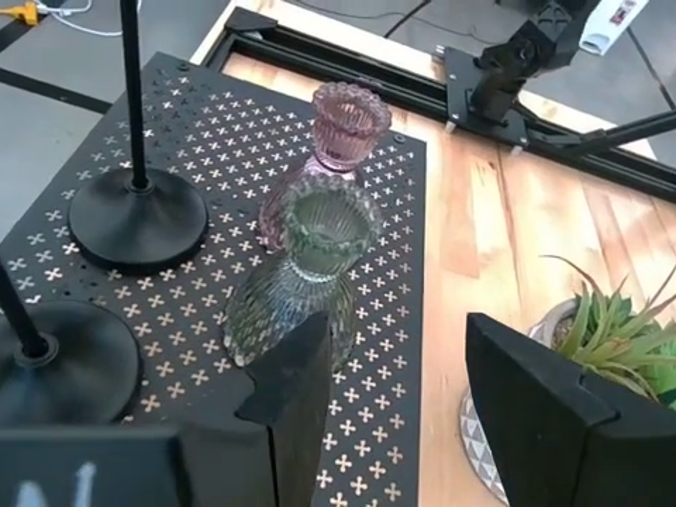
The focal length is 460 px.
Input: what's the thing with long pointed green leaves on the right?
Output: It's a spiky, succulent-like plant in a patterned pot.
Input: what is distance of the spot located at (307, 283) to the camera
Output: 18.9 centimeters.
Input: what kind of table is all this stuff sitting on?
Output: It's a light wooden tabletop with a dark perforated panel laid over part of it.
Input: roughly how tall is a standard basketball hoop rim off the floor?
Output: A regulation rim is 10 feet, or about 3.05 m, above the floor.
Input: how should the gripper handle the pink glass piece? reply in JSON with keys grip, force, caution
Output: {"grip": "around the narrow middle", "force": "gentle", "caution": "glass can chip or break, so avoid knocking it against its neighbour"}
